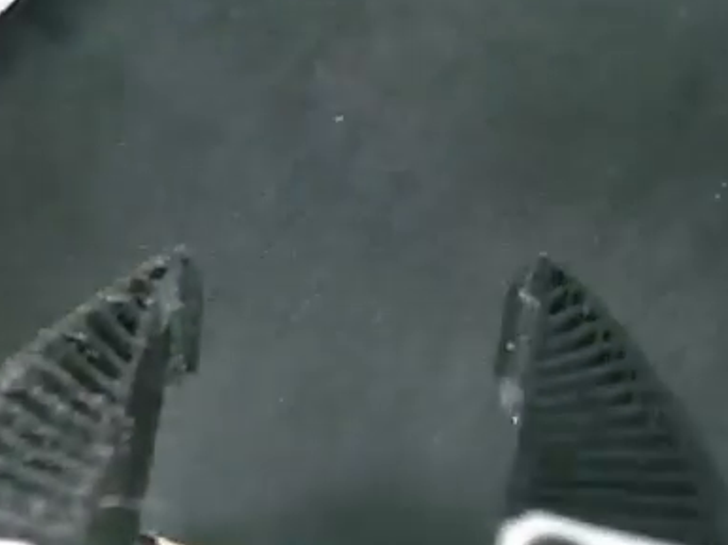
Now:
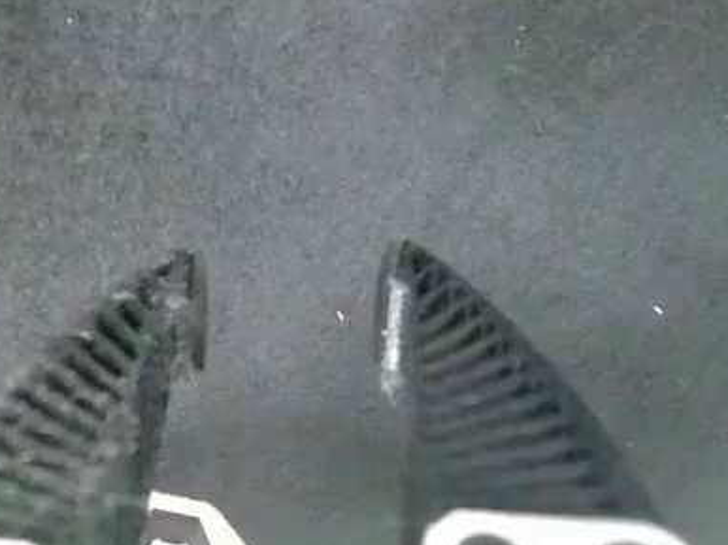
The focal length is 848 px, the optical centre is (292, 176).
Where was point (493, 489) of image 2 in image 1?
on the gripper
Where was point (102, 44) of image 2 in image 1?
[368, 130]
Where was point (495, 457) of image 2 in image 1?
on the gripper
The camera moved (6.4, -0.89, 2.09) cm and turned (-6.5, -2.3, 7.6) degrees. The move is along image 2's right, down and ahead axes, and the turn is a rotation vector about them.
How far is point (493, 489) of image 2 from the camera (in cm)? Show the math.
In image 1: it moves with the camera, so can't triangulate
Depth: about 8.6 cm
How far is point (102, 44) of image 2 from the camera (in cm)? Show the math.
In image 1: (368, 130)
Lens distortion: small
With the camera's turn undone = (368, 130) rotated by (6.5, 2.3, -7.6) degrees = (390, 20)
Parallax in x = 390 - 102 = 288 px
Pixels from centre = 390 - 292 = 98 px
Depth = (focal length * move right - pixels from centre * move ahead) / parallax = (848 * 6.4 - 98 * 2.09) / 288 = (5427.2 - 204.82) / 288 = 5222.38 / 288 = 18.1 cm
